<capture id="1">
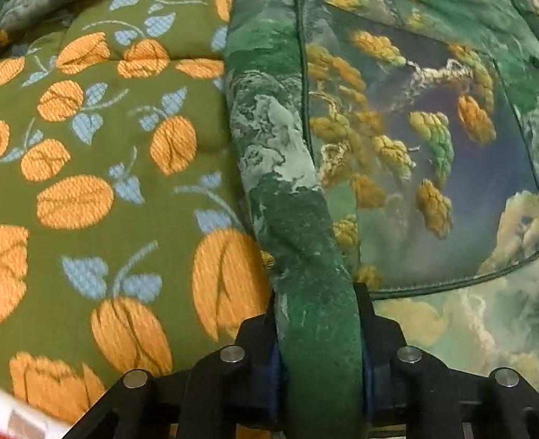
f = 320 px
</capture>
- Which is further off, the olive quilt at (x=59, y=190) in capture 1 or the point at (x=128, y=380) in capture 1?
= olive quilt at (x=59, y=190) in capture 1
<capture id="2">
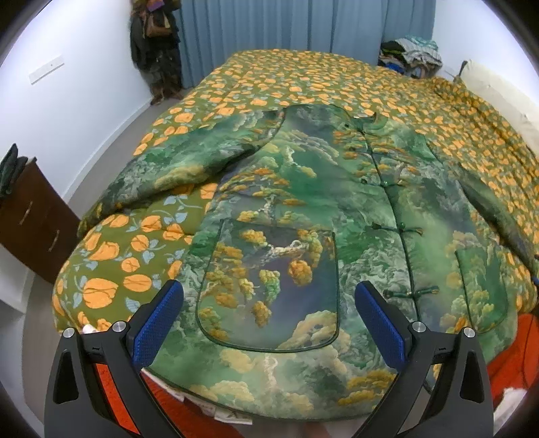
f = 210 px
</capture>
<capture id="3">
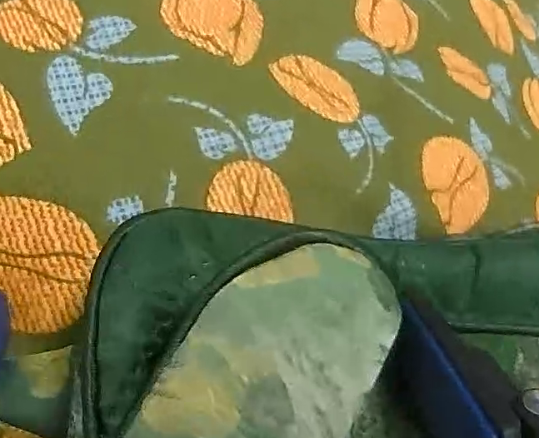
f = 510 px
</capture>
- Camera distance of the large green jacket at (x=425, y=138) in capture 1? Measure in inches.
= 5.1
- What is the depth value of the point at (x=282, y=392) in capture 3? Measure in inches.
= 3.2
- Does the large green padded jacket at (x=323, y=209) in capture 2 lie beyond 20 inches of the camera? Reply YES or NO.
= NO.
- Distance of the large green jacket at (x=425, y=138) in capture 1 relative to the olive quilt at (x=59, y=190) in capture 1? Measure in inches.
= 6.8
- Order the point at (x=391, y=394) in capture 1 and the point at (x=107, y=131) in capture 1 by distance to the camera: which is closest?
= point at (x=391, y=394) in capture 1
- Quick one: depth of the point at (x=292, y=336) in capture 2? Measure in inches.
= 6.4
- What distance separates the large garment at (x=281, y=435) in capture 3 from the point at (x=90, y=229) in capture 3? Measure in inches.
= 2.4
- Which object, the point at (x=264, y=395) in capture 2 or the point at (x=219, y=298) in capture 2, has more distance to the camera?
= point at (x=219, y=298) in capture 2
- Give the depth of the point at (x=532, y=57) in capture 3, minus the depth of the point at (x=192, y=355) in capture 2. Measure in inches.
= 3.6
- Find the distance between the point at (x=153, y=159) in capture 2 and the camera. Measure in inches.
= 13.7
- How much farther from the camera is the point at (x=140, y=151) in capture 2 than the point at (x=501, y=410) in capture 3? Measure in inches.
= 13.1
